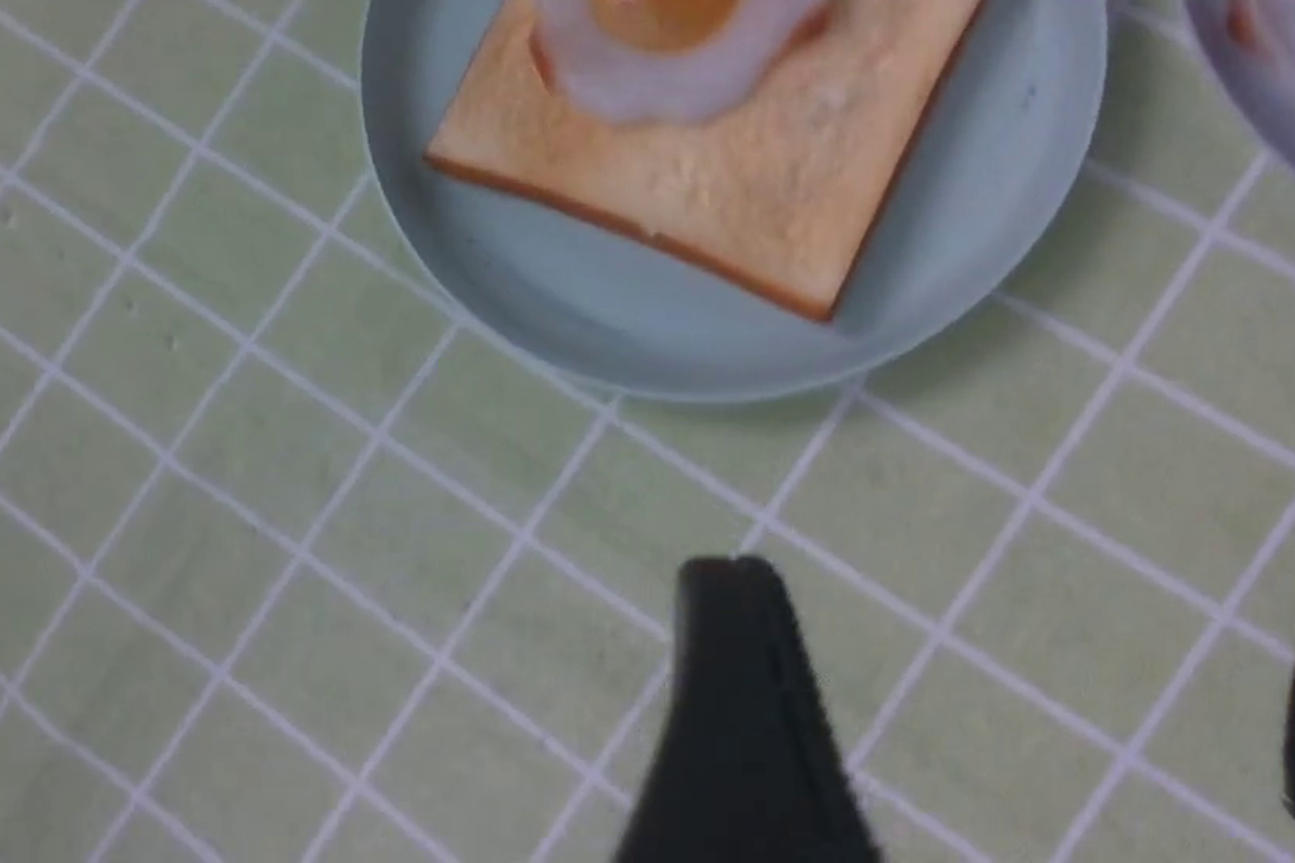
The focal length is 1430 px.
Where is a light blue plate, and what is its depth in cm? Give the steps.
Pixel: (617, 313)
Opposite edges: (362, 63), (1104, 63)
Size in the image = 1104 - 362 = 742 px
Actual size: about 18.7 cm
Depth = focal length * actual size / size in the image = 1430 * 18.7 / 742 = 36.0 cm
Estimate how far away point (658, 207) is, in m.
0.36
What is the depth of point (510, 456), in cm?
37.8
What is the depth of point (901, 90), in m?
0.35
